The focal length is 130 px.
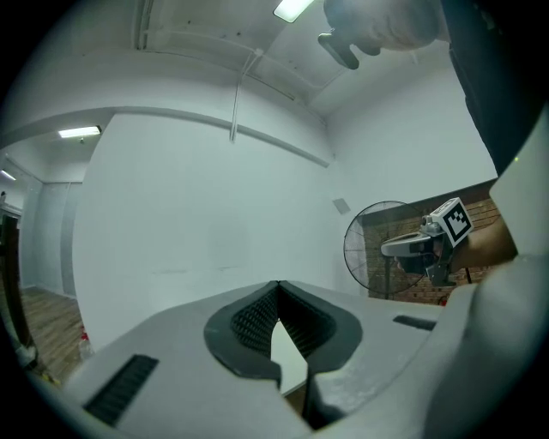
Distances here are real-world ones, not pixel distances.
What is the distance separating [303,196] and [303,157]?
1.692 feet

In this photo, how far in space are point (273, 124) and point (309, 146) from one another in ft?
1.645

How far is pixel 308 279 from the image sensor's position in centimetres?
107.8

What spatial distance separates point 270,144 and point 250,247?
0.980 metres

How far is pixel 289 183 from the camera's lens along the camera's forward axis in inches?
46.63

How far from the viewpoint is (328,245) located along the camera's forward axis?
1312 millimetres

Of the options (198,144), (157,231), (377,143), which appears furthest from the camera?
(377,143)

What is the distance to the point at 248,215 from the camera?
2.970 ft

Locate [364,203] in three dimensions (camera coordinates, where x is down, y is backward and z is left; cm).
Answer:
(-16.2, -132.5, -101.6)

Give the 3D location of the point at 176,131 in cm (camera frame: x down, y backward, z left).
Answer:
(-63.6, -70.7, 73.5)

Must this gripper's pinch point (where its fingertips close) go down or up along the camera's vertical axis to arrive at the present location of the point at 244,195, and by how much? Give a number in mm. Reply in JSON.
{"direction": "up", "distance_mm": 219}

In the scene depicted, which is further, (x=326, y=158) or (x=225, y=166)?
(x=326, y=158)

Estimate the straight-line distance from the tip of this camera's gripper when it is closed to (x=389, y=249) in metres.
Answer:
0.233

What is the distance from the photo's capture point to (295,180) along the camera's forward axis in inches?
48.88

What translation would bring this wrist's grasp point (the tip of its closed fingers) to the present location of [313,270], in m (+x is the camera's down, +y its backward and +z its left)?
(0.440, -1.022, -0.341)

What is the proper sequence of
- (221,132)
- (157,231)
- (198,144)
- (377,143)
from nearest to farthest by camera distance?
(157,231)
(198,144)
(221,132)
(377,143)

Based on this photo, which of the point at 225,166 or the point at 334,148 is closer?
the point at 225,166

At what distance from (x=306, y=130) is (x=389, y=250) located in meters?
1.759

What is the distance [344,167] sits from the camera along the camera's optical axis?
5.104 ft

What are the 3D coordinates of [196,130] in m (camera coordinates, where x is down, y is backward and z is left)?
(-0.672, -0.793, 0.617)

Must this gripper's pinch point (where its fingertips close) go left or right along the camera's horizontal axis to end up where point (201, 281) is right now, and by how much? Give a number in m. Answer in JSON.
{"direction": "left", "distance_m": 0.449}

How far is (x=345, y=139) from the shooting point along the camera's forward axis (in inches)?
61.05

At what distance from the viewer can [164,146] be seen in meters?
0.654

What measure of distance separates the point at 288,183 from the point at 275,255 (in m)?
0.657

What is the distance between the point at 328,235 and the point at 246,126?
135.4 cm

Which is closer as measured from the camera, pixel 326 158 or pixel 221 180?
pixel 221 180

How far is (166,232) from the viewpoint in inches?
23.98
